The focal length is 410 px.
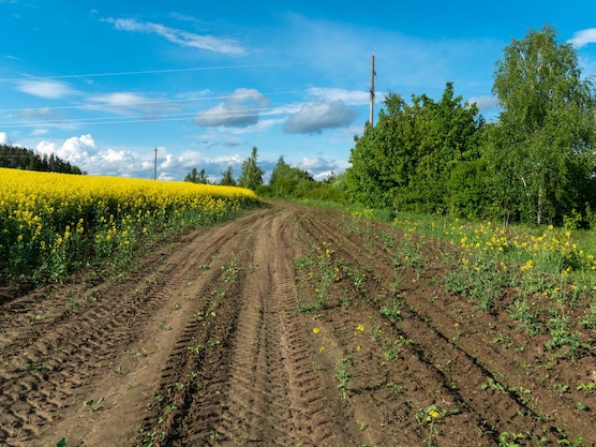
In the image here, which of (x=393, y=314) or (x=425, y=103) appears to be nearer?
(x=393, y=314)

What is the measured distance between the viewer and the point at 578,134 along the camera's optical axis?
18.6 metres

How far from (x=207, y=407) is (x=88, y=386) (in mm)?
1405

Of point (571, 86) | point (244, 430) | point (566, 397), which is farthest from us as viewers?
point (571, 86)

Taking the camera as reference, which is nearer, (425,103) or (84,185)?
(84,185)

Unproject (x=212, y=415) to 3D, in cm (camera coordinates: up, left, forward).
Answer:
(-177, 79, 382)

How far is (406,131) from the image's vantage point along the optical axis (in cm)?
2594

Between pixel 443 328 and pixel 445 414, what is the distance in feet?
7.55

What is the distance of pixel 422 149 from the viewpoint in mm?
25008

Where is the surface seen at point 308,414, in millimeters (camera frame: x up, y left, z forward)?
(-1801, -97, 3885)

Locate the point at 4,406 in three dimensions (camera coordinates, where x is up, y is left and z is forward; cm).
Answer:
(-175, 279, 396)

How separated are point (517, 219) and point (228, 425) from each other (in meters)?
21.7

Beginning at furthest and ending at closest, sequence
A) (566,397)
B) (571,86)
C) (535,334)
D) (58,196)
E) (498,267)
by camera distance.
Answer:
(571,86)
(58,196)
(498,267)
(535,334)
(566,397)

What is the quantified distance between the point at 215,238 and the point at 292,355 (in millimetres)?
9659

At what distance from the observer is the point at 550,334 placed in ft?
18.9

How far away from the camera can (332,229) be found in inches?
648

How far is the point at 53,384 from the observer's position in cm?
440

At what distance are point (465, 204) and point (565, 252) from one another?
40.3 feet

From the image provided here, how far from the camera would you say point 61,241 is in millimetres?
9516

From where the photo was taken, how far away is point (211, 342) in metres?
5.42

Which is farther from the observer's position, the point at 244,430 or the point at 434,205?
the point at 434,205

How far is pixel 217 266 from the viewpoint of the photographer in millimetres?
9899

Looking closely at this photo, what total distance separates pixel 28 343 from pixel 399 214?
20.4 meters
